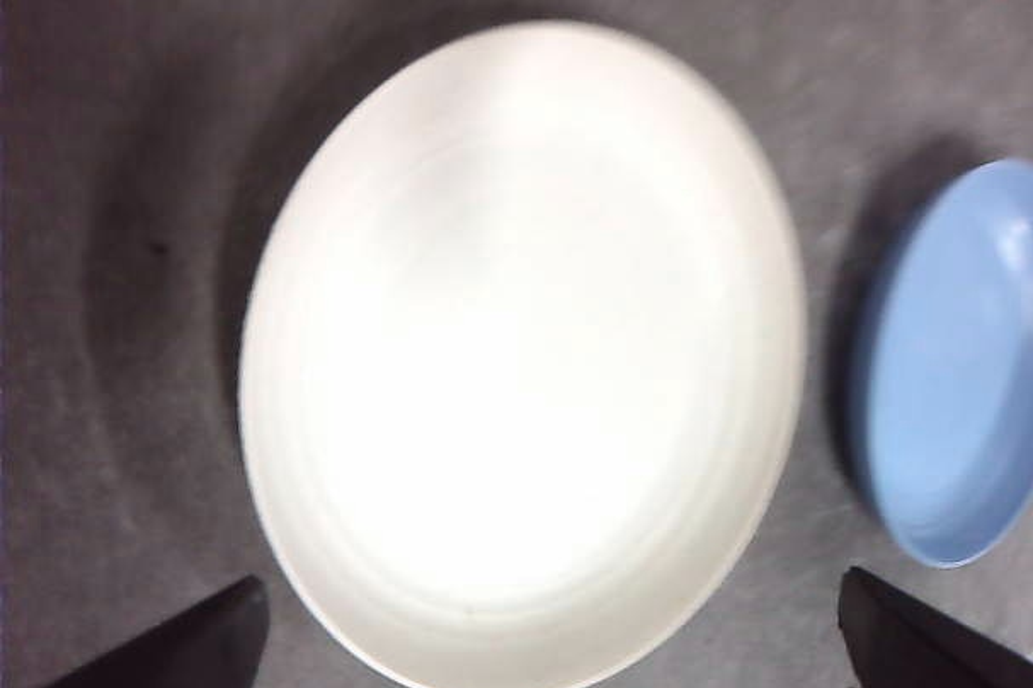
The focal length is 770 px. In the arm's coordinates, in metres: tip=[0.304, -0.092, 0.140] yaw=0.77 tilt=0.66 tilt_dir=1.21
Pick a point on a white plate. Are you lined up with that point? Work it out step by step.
White plate: pixel (519, 346)
Spot straight below the gripper: (323, 481)
Offset right in the image ≈ 0.066 m
Offset up in the image ≈ 0.038 m
Image right, in the arm's axes = (cos(yaw), sin(yaw)) = (cos(0.77), sin(0.77)) = (0.718, 0.696)
Image up, in the arm's axes = (-sin(yaw), cos(yaw)) = (-0.696, 0.718)
Move = offset right · image right + offset up · image up = 0.066 · (0.718, 0.696) + 0.038 · (-0.696, 0.718) = (0.021, 0.073) m
New position = tip + move = (0.304, -0.092) + (0.021, 0.073) = (0.325, -0.019) m
Length of the move = √(0.021² + 0.073²) = 0.076 m
Lined up (within 0.02 m)? 0.076 ≥ 0.02, so no
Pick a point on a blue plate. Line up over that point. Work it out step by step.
Blue plate: pixel (979, 363)
Spot straight below the gripper: (323, 481)
Offset right in the image ≈ 0.353 m
Offset up in the image ≈ 0.023 m
Image right, in the arm's axes = (cos(yaw), sin(yaw)) = (cos(0.77), sin(0.77)) = (0.718, 0.696)
Image up, in the arm's axes = (-sin(yaw), cos(yaw)) = (-0.696, 0.718)
Move = offset right · image right + offset up · image up = 0.353 · (0.718, 0.696) + 0.023 · (-0.696, 0.718) = (0.237, 0.262) m
New position = tip + move = (0.304, -0.092) + (0.237, 0.262) = (0.541, 0.170) m
Length of the move = √(0.237² + 0.262²) = 0.353 m
Already lined up (within 0.02 m)? 0.353 ≥ 0.02, so no
